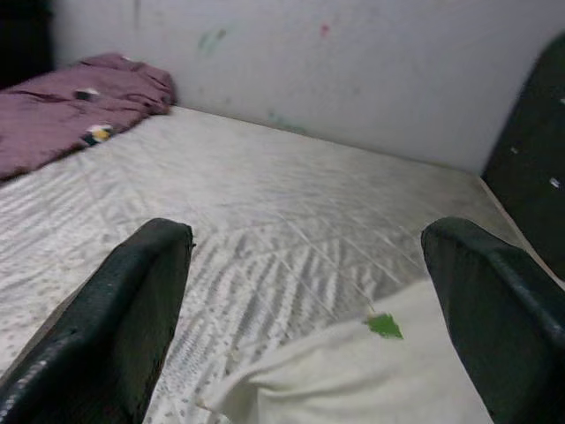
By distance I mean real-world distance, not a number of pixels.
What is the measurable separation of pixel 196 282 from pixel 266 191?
36.9 cm

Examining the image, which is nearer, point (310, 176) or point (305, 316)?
point (305, 316)

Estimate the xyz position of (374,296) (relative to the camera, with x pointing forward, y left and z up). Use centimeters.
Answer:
(63.1, -16.3, -15.4)

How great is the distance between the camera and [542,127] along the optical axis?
0.960 m

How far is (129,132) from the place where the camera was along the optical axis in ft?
3.592

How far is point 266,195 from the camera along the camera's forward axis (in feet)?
2.892

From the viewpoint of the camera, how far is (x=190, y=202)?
0.800m

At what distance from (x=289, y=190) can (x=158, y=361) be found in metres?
0.847

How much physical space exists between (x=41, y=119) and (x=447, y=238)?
119.4cm

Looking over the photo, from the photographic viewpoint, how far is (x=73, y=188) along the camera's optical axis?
0.775 m

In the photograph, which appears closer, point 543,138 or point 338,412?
point 338,412

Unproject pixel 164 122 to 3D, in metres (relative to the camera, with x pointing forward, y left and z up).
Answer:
(1.220, 0.401, 0.294)

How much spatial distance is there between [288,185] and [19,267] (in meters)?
0.595

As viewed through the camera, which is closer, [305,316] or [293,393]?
[293,393]

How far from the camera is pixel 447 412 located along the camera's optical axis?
0.326 metres

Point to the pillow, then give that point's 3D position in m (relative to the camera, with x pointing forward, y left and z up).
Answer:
(370, 370), at (0.362, -0.089, -0.164)

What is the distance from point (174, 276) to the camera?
0.287 feet

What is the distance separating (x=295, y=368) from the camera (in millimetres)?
379
